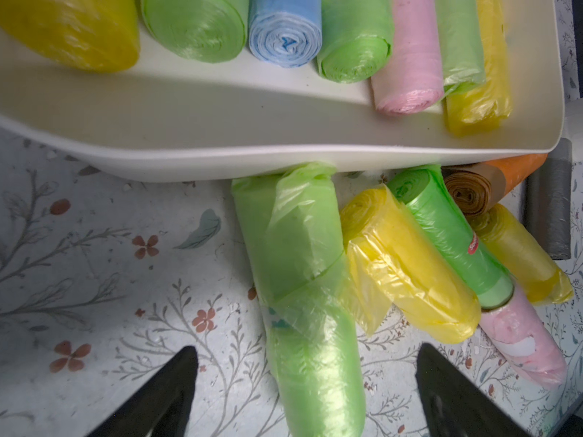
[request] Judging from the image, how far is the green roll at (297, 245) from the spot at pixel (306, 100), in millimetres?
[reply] 105 millimeters
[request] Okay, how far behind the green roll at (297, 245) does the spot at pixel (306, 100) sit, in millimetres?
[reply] 50 millimeters
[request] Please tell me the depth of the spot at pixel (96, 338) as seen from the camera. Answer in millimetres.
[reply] 123 millimeters
